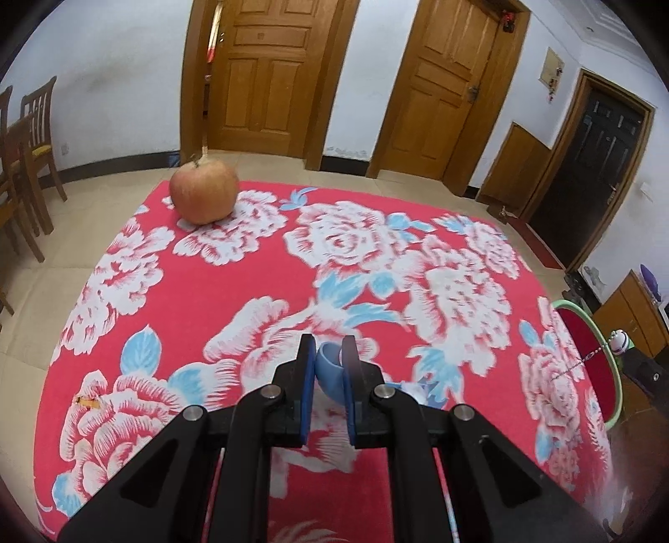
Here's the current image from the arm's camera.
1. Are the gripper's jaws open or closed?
The jaws are nearly closed, with only a narrow gap between them.
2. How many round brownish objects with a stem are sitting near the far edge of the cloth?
Just one.
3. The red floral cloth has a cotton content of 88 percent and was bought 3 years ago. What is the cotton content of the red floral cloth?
The cotton content of the cloth is 88 percent.
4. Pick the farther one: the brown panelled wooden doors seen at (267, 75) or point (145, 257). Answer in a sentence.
Measured from the camera, the farther of the brown panelled wooden doors seen at (267, 75) and point (145, 257) is the brown panelled wooden doors seen at (267, 75).
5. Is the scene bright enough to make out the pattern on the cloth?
Yes, the scene is well lit and the floral pattern shows clearly.
